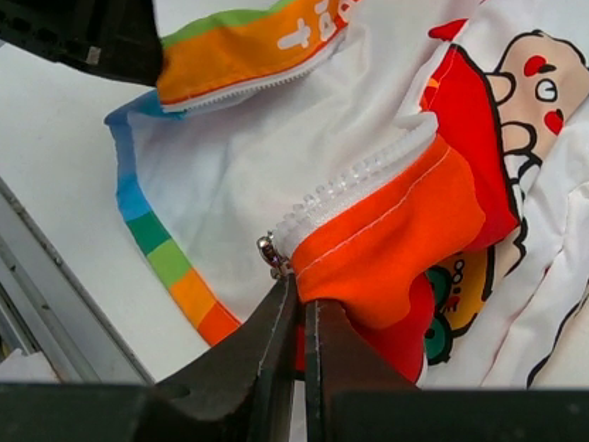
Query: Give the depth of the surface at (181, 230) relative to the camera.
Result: 38 cm
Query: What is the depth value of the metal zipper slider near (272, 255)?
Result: 14 cm
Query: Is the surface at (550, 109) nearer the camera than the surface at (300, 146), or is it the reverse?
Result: The surface at (550, 109)
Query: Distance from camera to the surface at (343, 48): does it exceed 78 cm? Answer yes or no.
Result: No
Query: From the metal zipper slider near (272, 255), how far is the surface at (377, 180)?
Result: 3 cm
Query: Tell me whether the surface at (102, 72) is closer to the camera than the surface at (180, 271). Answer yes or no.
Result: Yes
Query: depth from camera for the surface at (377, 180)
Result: 14 cm
